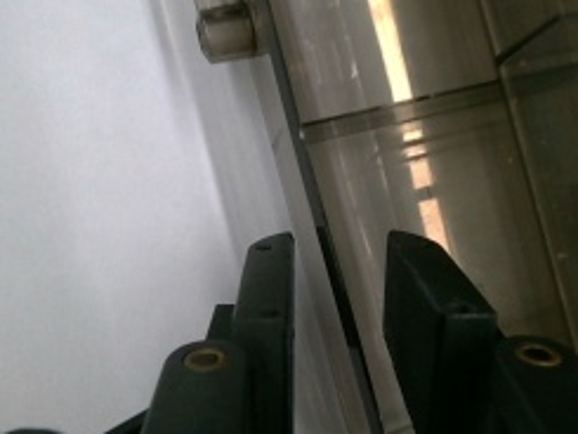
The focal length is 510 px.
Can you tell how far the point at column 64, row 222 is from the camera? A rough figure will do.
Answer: Roughly 0.12 m.
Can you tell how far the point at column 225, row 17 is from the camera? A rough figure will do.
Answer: Roughly 0.10 m.
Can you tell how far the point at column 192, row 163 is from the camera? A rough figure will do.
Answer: Roughly 0.12 m.
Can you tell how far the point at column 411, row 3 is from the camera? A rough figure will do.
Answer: Roughly 0.13 m.
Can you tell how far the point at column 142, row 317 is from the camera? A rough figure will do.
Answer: Roughly 0.12 m.
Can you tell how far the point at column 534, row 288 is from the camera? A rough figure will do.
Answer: Roughly 0.12 m.
